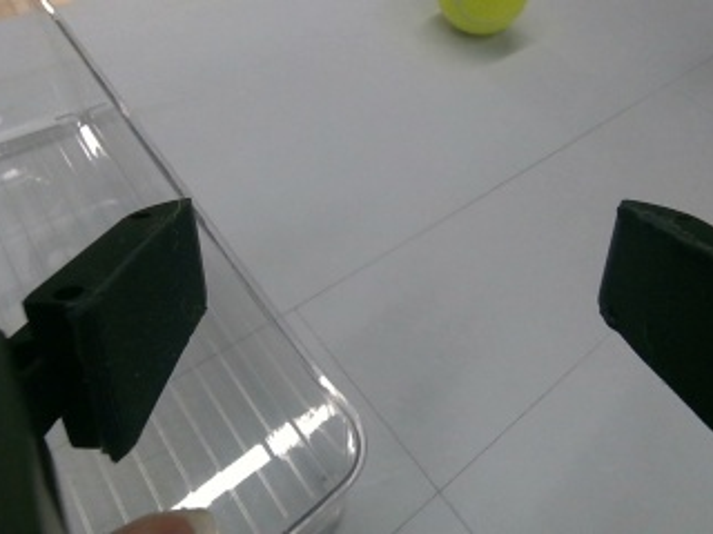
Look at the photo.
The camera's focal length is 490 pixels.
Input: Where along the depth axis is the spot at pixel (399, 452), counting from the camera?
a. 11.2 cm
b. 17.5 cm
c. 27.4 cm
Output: b
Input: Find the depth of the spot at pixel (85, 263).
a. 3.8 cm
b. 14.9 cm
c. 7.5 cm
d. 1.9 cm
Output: c
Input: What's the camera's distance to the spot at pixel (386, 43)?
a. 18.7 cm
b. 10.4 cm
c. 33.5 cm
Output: c
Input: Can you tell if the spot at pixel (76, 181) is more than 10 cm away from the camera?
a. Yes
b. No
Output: a
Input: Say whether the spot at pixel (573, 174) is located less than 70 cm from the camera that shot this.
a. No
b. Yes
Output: b
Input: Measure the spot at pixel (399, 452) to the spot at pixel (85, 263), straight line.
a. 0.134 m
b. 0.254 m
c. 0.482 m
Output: a
